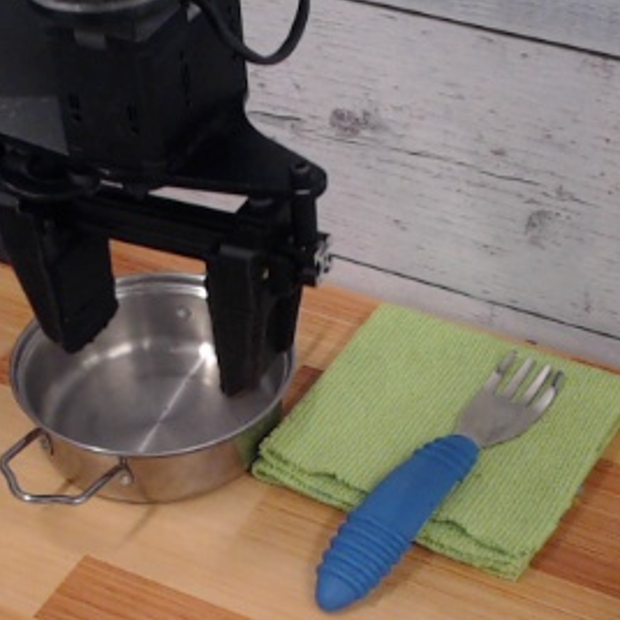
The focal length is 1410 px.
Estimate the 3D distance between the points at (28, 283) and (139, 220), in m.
0.041
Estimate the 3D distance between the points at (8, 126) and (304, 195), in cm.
8.3
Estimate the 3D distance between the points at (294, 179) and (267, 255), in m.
0.020
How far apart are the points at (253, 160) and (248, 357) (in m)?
0.051
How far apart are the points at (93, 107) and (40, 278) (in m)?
0.059
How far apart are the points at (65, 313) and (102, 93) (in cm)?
7.7
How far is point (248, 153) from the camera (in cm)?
34.3
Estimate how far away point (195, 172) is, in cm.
33.8
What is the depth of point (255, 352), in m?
0.363
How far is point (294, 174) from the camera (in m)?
0.335
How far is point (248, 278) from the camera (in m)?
0.344
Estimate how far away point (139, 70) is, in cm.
31.9
